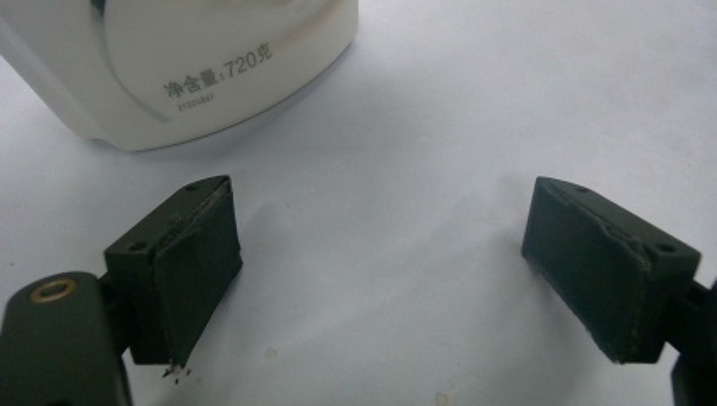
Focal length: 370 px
Between pixel column 82, row 291 and pixel column 16, row 281, the more distant from the lens is pixel column 16, row 281.
Pixel column 61, row 60 appears at a camera distance of 3.1 inches.
In this image, the depth of pixel column 670, row 269 is roughly 2.3 inches.
